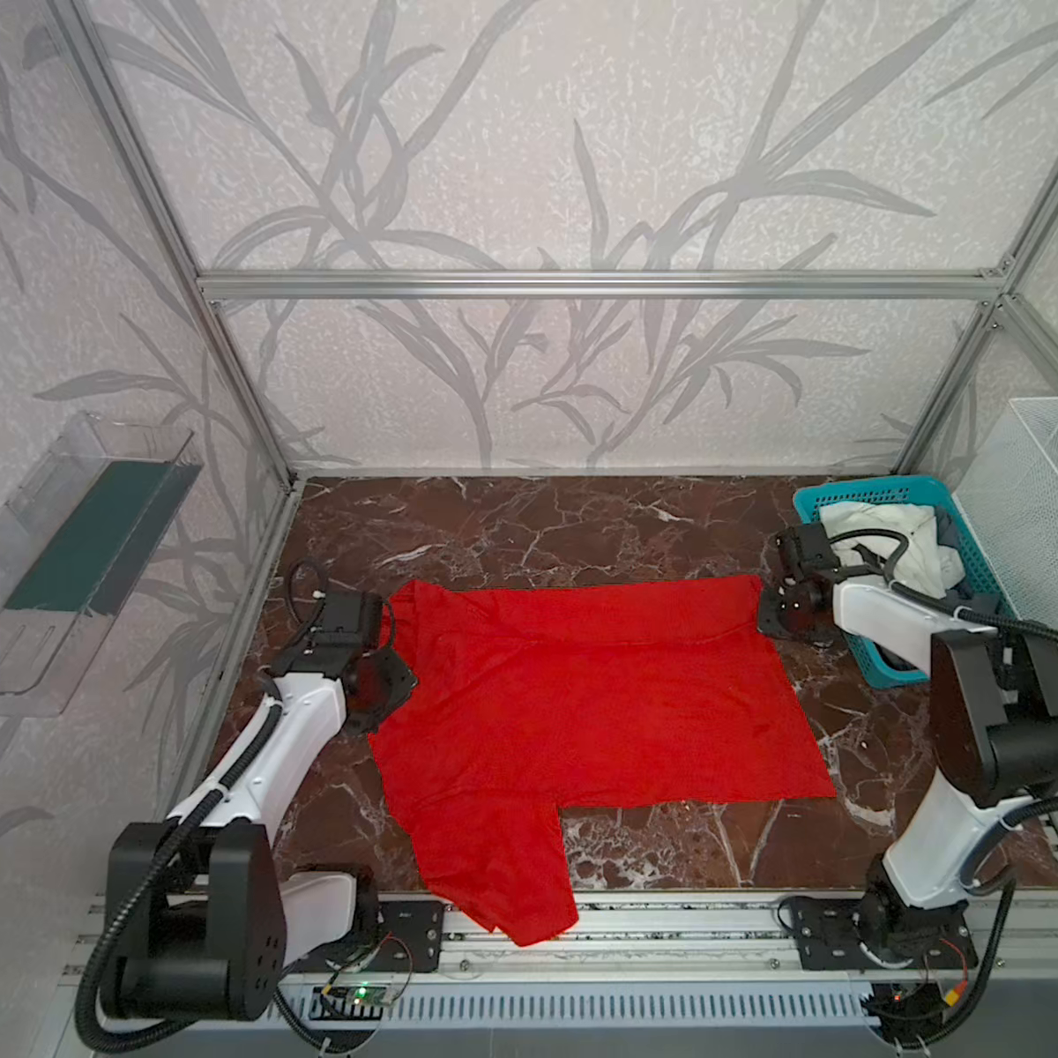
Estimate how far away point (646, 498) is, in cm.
120.4
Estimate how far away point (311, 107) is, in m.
0.809
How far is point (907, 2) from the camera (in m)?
0.742
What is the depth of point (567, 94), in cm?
80.8
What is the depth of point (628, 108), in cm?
81.9
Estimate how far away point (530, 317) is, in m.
1.040
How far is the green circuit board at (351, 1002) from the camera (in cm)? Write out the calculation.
Opposite edges: (311, 1002), (391, 1002)
Physical size ≈ 9.0 cm
Apparent size = 391 - 311 = 80 px
Focal length ≈ 650 px
Depth = focal length × physical size / apparent size = 650 × 9.0 / 80 = 73.1 cm
